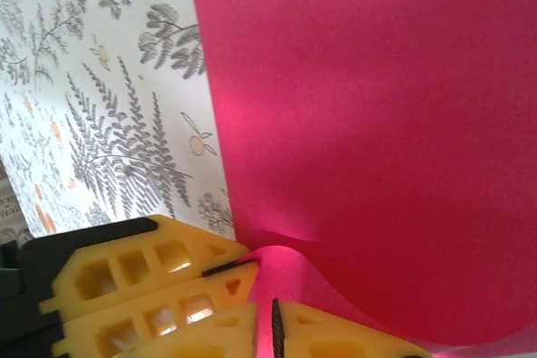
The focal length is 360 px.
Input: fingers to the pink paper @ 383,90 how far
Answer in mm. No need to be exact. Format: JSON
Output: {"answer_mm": 63}
